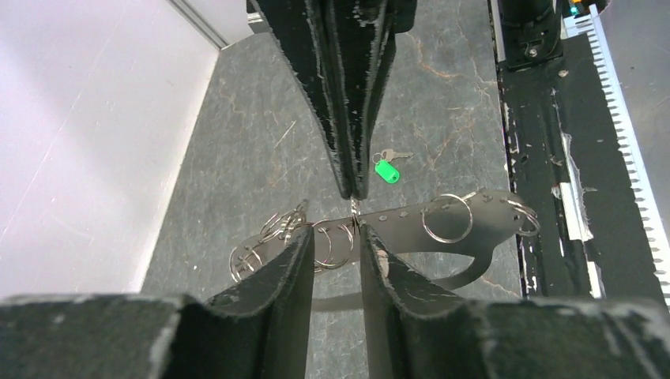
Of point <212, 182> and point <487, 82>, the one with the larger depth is point <212, 182>.
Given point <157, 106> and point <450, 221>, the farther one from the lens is point <157, 106>.
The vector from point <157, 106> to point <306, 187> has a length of 48.7 centimetres.
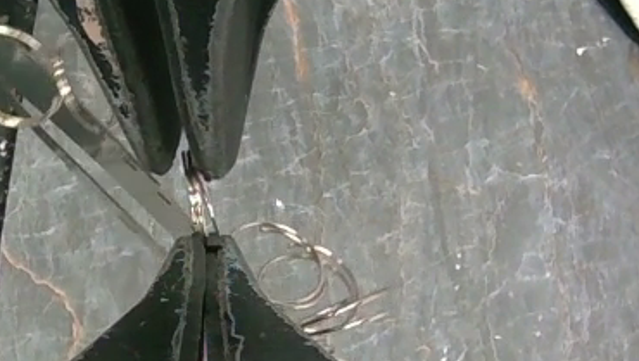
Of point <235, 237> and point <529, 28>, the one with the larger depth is point <529, 28>.
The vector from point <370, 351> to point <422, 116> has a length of 15.6 centimetres.
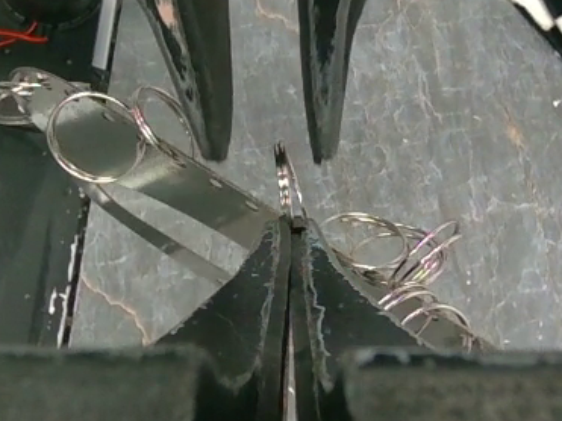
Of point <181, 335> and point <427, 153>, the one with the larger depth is point <427, 153>.
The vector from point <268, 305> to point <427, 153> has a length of 44.5 centimetres.
